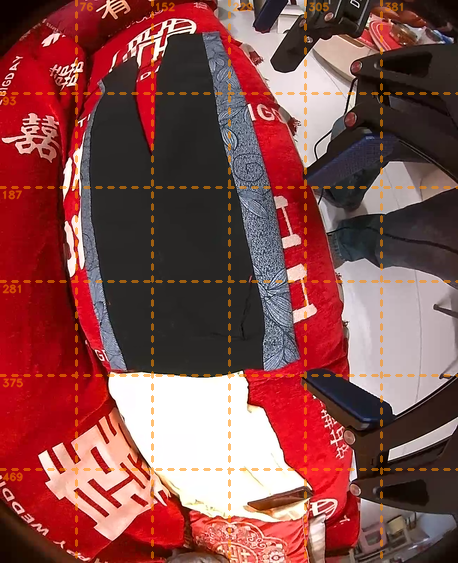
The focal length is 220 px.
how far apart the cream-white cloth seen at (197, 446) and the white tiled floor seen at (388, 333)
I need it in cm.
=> about 88.4 cm
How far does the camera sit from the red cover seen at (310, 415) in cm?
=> about 36.8 cm
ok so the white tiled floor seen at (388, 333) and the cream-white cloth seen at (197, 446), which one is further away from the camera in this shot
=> the white tiled floor
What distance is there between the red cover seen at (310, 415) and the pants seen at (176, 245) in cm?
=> about 41.6 cm
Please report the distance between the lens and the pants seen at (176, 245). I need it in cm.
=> about 32.7 cm
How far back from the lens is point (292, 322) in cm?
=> about 31.1 cm
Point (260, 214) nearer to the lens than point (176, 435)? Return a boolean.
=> true
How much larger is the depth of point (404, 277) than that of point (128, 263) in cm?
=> about 41.9 cm
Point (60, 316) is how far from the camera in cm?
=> about 36.9 cm
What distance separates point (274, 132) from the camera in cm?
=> about 31.1 cm
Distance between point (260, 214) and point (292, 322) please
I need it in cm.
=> about 16.5 cm
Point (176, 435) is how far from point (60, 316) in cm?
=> about 38.6 cm
